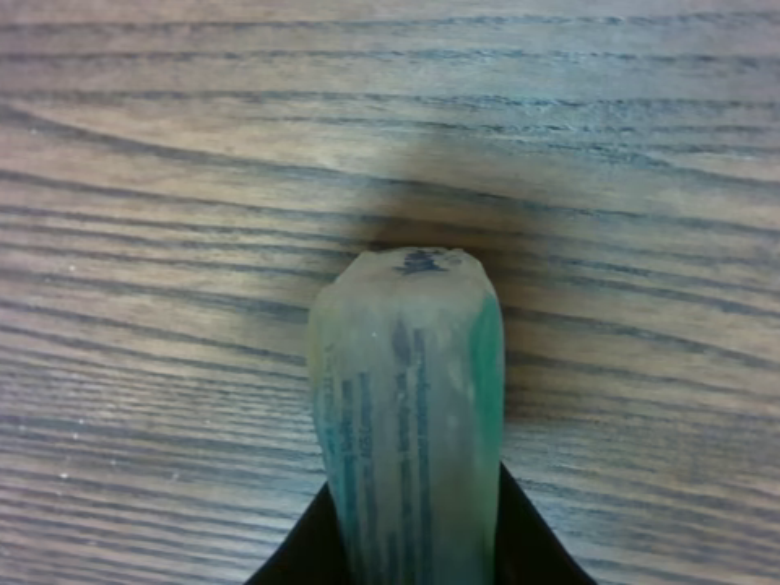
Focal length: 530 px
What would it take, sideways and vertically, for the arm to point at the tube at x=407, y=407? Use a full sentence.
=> Depth aside, aligning with the tube at x=407, y=407 needs a move of 0 centimetres left and 3 centimetres up.
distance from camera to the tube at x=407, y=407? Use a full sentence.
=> Measured from the camera, the tube at x=407, y=407 is 7 centimetres away.
